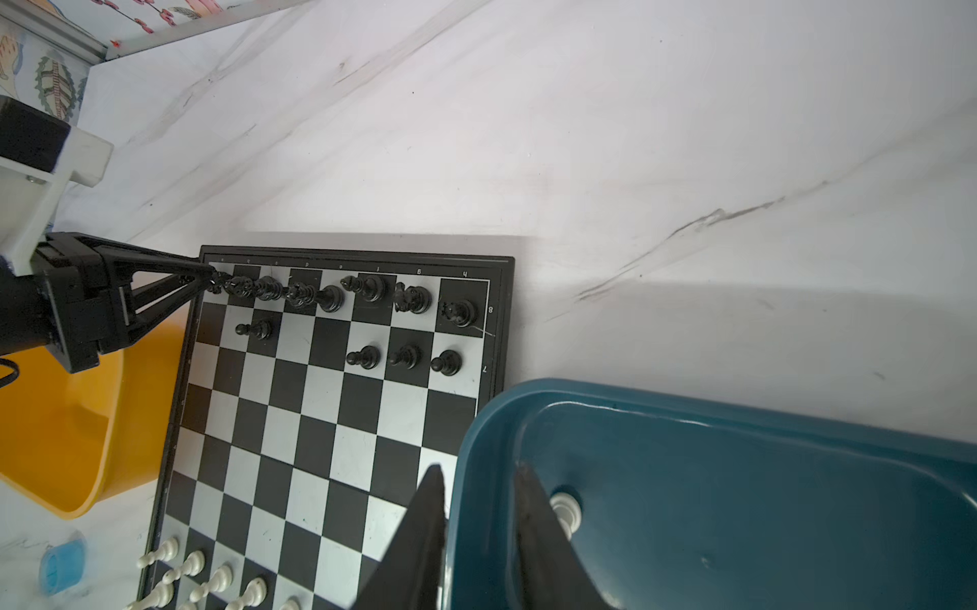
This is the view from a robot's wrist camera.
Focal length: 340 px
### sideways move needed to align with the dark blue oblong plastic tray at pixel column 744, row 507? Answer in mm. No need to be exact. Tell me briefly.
My estimate is 140 millimeters to the right.

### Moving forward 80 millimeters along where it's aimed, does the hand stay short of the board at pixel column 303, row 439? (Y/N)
Y

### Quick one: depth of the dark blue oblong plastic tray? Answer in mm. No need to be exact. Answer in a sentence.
The dark blue oblong plastic tray sits about 176 millimeters away.

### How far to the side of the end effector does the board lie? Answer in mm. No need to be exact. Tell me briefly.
Maybe 129 millimeters to the left.

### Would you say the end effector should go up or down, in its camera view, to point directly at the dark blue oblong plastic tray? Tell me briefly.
It's down.

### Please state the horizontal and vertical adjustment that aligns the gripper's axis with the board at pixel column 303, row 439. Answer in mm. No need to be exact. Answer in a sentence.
It's 129 millimeters to the left and 126 millimeters down in the gripper's frame.

